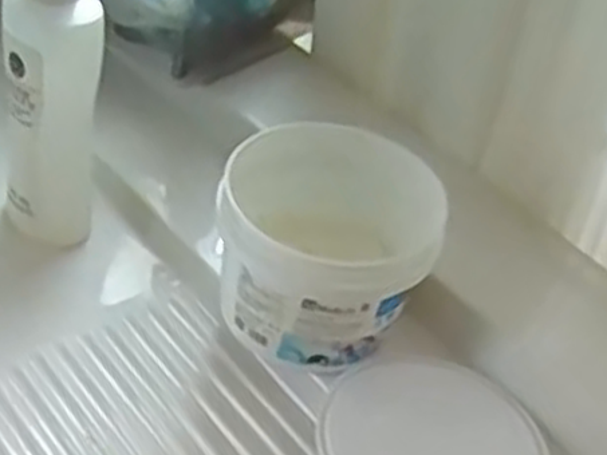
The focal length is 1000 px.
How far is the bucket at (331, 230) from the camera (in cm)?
59.3
